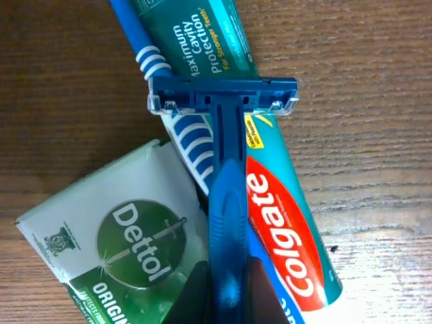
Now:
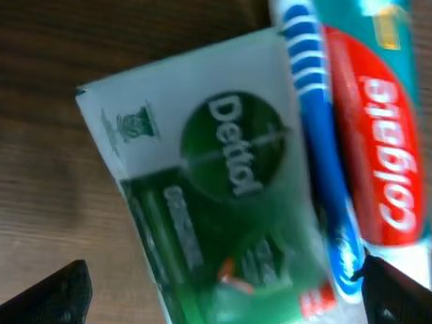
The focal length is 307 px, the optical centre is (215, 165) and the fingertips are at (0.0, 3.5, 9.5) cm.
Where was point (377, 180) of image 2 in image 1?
[277, 257]
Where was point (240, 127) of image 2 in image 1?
[141, 228]
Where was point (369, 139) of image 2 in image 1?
[262, 223]
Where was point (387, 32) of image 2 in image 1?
[253, 134]
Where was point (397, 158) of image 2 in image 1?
[286, 236]
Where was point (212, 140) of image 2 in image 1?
[122, 242]
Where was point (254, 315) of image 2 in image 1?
out of view
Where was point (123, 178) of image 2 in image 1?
[63, 281]
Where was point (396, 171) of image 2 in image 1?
[288, 247]
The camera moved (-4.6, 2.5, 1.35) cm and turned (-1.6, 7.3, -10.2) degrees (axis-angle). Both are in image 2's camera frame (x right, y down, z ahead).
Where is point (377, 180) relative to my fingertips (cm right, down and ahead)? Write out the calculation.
In image 1: (277, 257)
Lens distortion: small
With the camera's turn undone = (277, 257) rotated by (1.6, -7.3, 10.2) degrees = (221, 252)
Disparity in x = 221 - 377 = -156 px
Pixels from centre = 221 - 215 = 6 px
Depth = (focal length × move right - pixels from centre × move ahead) / disparity = (307 × (-4.6) - 6 × 1.35) / (-156) = (-1412.2 - 8.1) / (-156) = -1420.3 / (-156) = 9.1 cm
Right of the camera = (x - centre x) × depth / focal length = (377 - 215) × 9.1 / 307 = 4.8 cm
Down from the camera = (y - centre y) × depth / focal length = (180 - 165) × 9.1 / 307 = 0.4 cm
Offset = (right, down, depth) - fingertips = (4.8, 0.4, 9.1) - (0.0, 3.5, 9.5) = (4.8, -3.1, -0.4) cm
Between the fingers? no
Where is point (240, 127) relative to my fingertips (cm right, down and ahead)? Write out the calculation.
In image 1: (141, 228)
Lens distortion: small
With the camera's turn undone = (141, 228) rotated by (1.6, -7.3, 10.2) degrees = (89, 203)
Disparity in x = 89 - 240 = -151 px
Pixels from centre = 89 - 215 = -126 px
Depth = (focal length × move right - pixels from centre × move ahead) / disparity = (307 × (-4.6) - (-126) × 1.35) / (-151) = (-1412.2 - (-170.1)) / (-151) = -1242.1 / (-151) = 8.2 cm
Right of the camera = (x - centre x) × depth / focal length = (240 - 215) × 8.2 / 307 = 0.7 cm
Down from the camera = (y - centre y) × depth / focal length = (127 - 165) × 8.2 / 307 = -1.0 cm
Offset = (right, down, depth) - fingertips = (0.7, -1.0, 8.2) - (0.0, 3.5, 9.5) = (0.7, -4.5, -1.3) cm
Between the fingers? no
